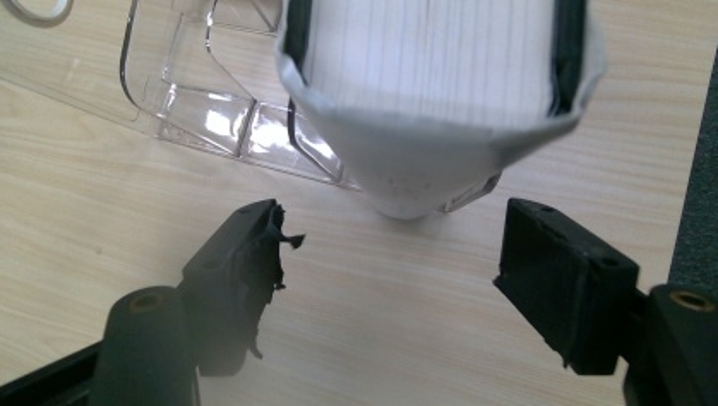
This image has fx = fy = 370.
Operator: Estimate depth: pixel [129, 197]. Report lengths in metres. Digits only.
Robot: 0.294
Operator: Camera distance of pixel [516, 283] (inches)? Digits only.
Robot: 3.7
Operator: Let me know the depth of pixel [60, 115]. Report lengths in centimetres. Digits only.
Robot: 31.1
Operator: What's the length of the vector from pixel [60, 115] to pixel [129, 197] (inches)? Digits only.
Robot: 3.9
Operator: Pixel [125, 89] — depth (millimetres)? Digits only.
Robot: 163
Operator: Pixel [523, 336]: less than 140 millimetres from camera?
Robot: No.
